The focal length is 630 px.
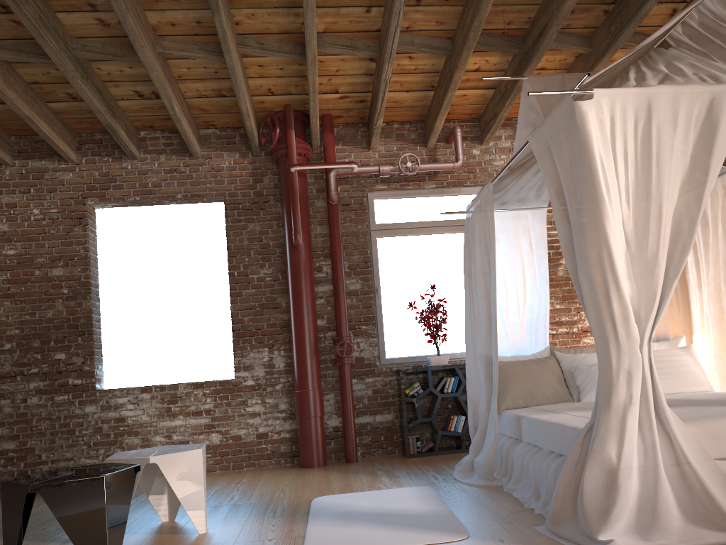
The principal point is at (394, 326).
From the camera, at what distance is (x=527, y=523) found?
10.8 ft

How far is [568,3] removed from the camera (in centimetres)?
423

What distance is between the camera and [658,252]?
289 centimetres

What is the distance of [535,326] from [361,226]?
7.11 ft

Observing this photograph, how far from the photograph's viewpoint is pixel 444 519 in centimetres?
347

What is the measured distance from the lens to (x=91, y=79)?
4905mm

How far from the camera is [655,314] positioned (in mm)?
2887

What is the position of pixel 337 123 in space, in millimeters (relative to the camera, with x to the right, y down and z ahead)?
(-580, -2060, 6336)

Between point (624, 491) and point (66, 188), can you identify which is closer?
point (624, 491)

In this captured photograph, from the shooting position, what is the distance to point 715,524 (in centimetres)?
273

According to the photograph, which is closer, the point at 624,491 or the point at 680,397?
the point at 624,491

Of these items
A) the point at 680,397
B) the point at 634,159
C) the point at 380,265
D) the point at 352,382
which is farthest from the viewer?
the point at 380,265

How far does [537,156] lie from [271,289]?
3430mm

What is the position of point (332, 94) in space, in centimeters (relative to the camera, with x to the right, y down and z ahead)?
(-57, -213, 573)

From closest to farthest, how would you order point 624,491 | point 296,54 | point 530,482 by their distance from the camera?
point 624,491 < point 530,482 < point 296,54

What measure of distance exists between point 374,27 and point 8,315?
4.26 metres

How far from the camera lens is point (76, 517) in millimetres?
2845

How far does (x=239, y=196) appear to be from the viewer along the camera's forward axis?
6.21m

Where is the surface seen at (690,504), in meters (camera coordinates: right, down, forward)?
(1.33, 0.79, 2.80)

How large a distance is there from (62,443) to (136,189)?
2.51 m

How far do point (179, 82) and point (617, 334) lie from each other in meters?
4.31

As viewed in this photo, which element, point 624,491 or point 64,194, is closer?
point 624,491

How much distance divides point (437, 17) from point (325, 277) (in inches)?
102
